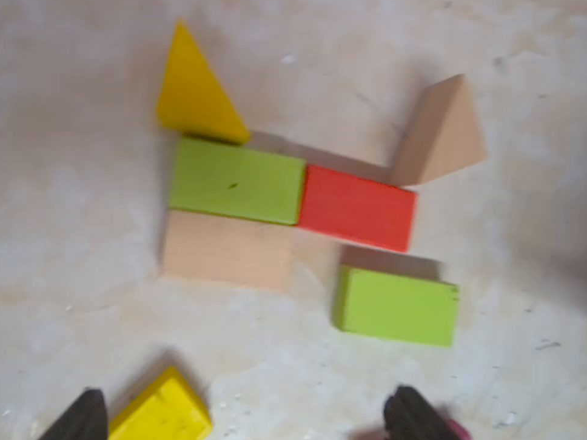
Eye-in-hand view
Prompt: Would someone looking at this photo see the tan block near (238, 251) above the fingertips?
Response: Yes.

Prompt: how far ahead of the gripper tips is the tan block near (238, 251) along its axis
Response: The tan block near (238, 251) is 9.1 cm ahead.

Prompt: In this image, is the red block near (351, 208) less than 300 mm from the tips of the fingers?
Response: Yes.

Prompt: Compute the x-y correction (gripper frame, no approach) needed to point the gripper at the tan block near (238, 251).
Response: Move 0.4 cm to the left and 2.3 cm down.

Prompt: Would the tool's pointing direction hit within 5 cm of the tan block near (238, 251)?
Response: Yes.

